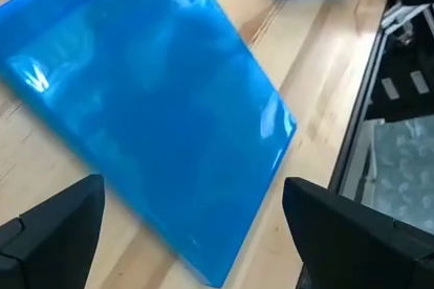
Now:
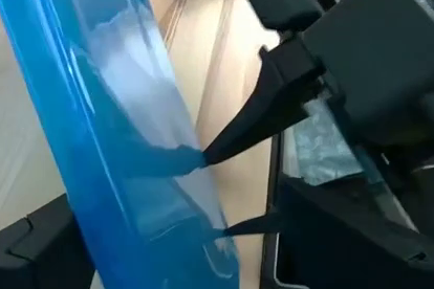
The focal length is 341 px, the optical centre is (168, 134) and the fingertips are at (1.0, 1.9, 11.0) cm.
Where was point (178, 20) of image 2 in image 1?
[271, 22]
